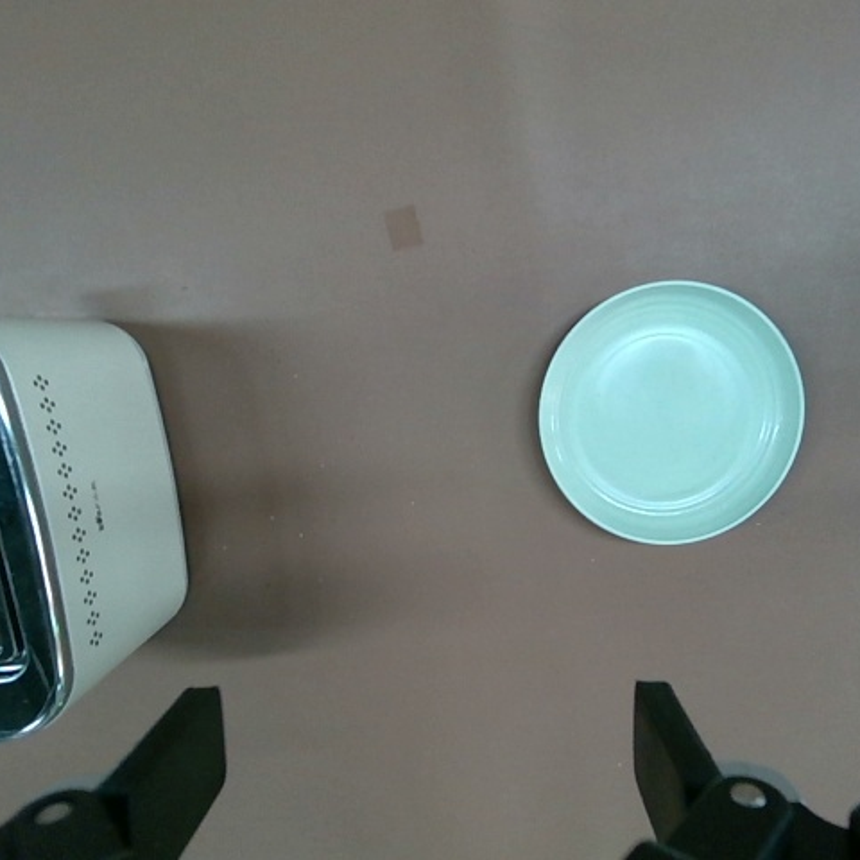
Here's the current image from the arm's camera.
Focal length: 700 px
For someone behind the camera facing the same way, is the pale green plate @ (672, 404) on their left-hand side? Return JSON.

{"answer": "no"}

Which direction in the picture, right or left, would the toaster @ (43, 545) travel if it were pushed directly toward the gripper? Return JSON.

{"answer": "right"}

